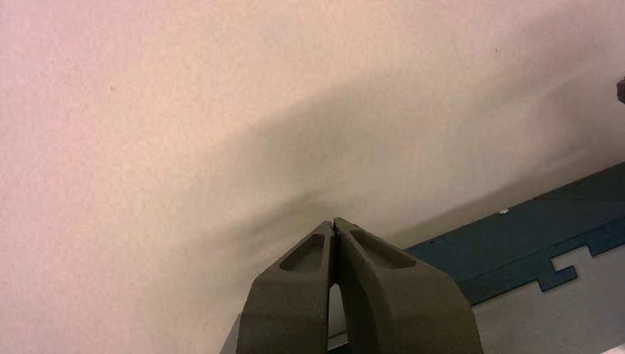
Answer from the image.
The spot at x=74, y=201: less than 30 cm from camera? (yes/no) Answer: Yes.
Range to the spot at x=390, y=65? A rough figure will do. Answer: 20 cm.
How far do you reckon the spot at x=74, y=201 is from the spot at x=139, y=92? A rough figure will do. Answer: 8 cm.
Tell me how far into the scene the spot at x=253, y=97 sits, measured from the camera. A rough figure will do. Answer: 20 cm.
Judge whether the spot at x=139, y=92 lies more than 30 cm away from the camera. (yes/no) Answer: No.
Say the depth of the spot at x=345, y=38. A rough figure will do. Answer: 20 cm.
